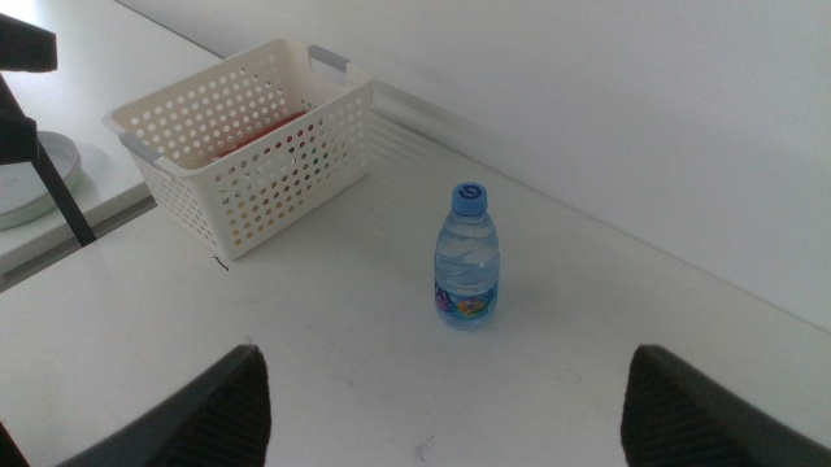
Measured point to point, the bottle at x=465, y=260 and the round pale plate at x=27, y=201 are 0.55 m apart.
